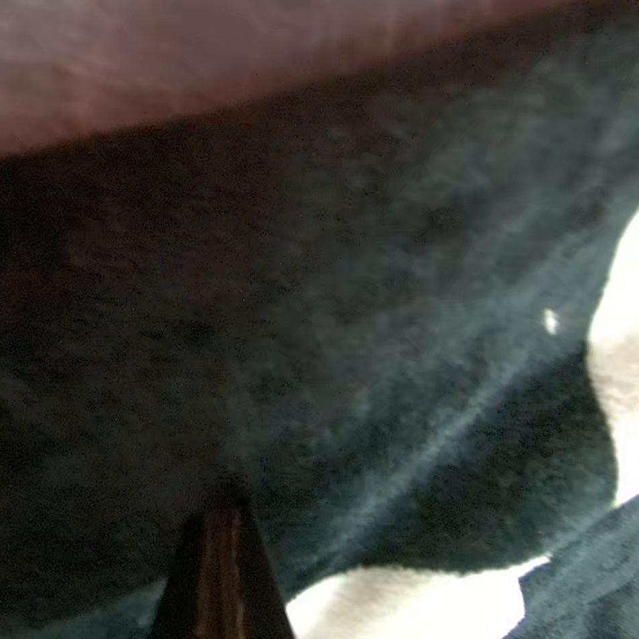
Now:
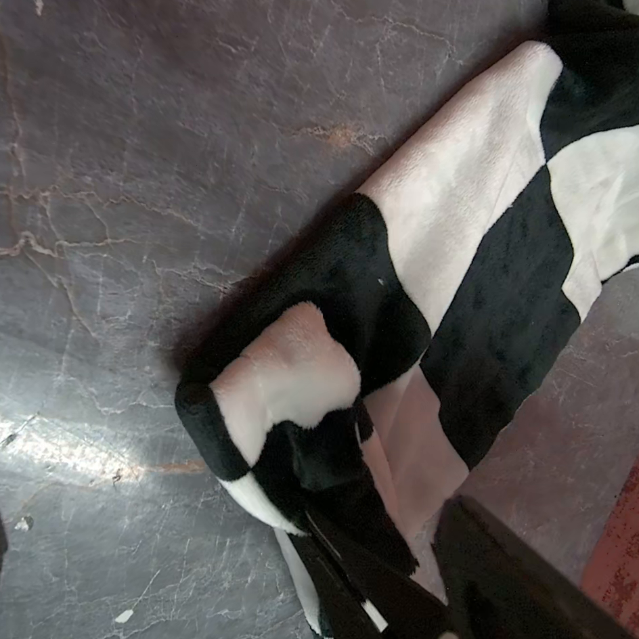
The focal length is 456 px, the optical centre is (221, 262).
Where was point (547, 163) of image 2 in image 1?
out of view
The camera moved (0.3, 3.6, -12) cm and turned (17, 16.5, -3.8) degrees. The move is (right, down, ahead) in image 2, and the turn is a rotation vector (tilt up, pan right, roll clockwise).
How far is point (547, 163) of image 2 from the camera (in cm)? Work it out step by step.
Same point in image 1: out of view, so can't triangulate
Depth ≈ 30.3 cm
